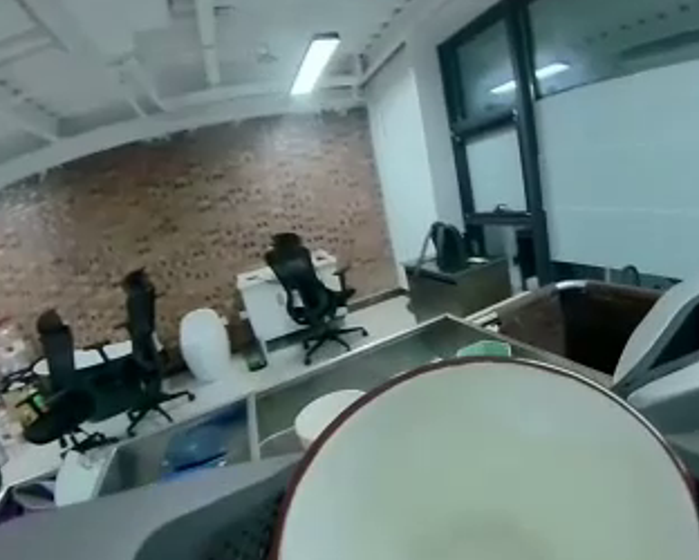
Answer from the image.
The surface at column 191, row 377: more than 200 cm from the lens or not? Yes
